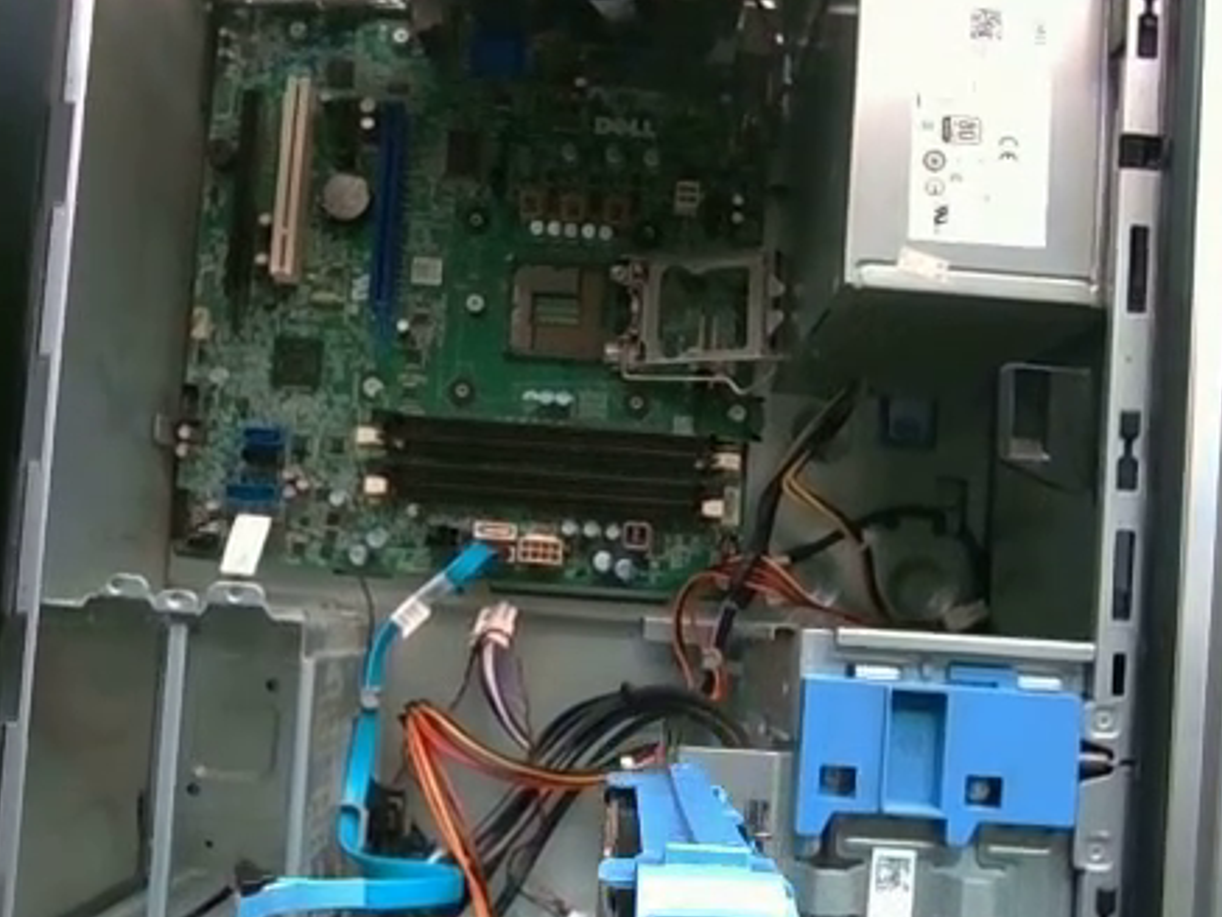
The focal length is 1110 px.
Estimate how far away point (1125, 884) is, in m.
0.322
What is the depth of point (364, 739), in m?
0.407
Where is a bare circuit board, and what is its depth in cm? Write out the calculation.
Location: (487, 317)
Opposite edges: (197, 275), (767, 338)
Apparent size = √((767 - 197)² + (338 - 275)²) = 573 px
Real size ≈ 24.4 cm
Distance = focal length · real size / apparent size = 1110 · 24.4 / 573 = 47.3 cm
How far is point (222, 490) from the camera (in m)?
0.468
